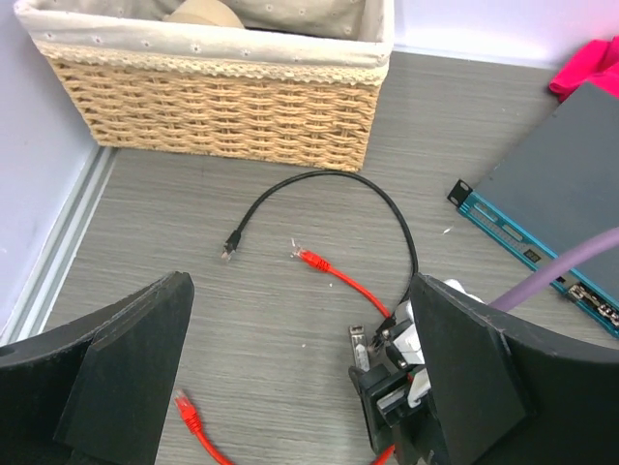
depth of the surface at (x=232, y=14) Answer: Looks like 47.6 cm.
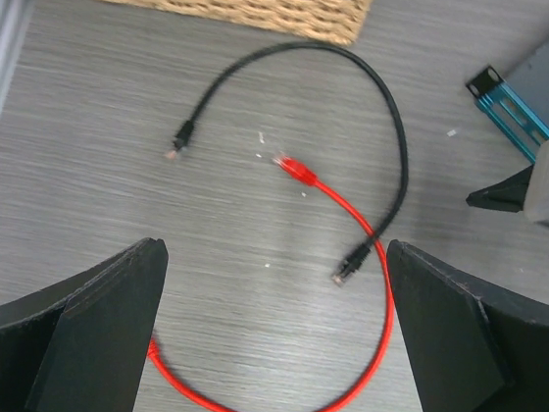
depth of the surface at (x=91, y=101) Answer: Looks like 36.1 cm.
